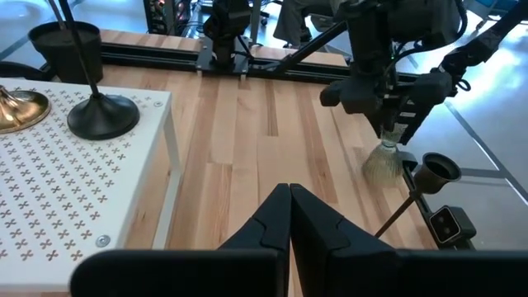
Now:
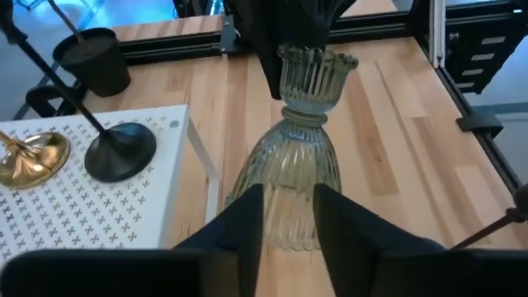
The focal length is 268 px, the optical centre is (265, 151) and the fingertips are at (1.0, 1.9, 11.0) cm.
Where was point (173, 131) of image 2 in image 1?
[156, 109]
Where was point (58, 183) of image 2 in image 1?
[35, 134]
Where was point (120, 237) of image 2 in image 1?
[96, 183]
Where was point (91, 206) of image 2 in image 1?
[69, 156]
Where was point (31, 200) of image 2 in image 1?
[3, 144]
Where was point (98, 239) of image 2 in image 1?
[74, 183]
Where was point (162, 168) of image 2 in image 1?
[142, 136]
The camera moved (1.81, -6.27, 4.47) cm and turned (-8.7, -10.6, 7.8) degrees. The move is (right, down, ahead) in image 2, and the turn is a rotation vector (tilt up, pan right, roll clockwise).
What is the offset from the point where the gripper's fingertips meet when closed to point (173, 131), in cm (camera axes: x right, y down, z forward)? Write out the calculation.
In image 1: (156, 109)
Lens distortion: small
With the camera's turn undone = (156, 109) rotated by (8.7, 10.6, -7.8) degrees = (201, 81)
Disparity in y = 81 - 131 = -50 px
Pixels from centre = 81 - 151 = -70 px
Depth = (focal length · move down - pixels from centre · move ahead) / disparity = (268 · (-6.27) - (-70) · 4.47) / (-50) = (-1680.36 - (-312.9)) / (-50) = -1367.46 / (-50) = 27.3 cm
Right of the camera = (x - centre x) · depth / focal length = (173 - 265) · 27.3 / 268 = -9.4 cm
Down from the camera = (y - centre y) · depth / focal length = (131 - 151) · 27.3 / 268 = -2.0 cm
From the fingertips = (right, down, depth) - fingertips = (-9.4, -2.0, 27.3) - (1.0, 1.9, 11.0) = (-10.4, -3.9, 16.3) cm
Is that point where the fingertips would close? no
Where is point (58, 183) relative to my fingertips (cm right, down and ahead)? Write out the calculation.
In image 1: (35, 134)
Lens distortion: small
With the camera's turn undone = (35, 134) rotated by (8.7, 10.6, -7.8) degrees = (105, 122)
Disparity in y = 122 - 183 = -61 px
Pixels from centre = 122 - 151 = -29 px
Depth = (focal length · move down - pixels from centre · move ahead) / disparity = (268 · (-6.27) - (-29) · 4.47) / (-61) = (-1680.36 - (-129.63)) / (-61) = -1550.73 / (-61) = 25.4 cm
Right of the camera ≈ -19.9 cm
Down from the camera ≈ 3.1 cm
From the fingertips = (right, down, depth) - fingertips = (-19.9, 3.1, 25.4) - (1.0, 1.9, 11.0) = (-20.9, 1.2, 14.4) cm
Is that point where the fingertips would close? no
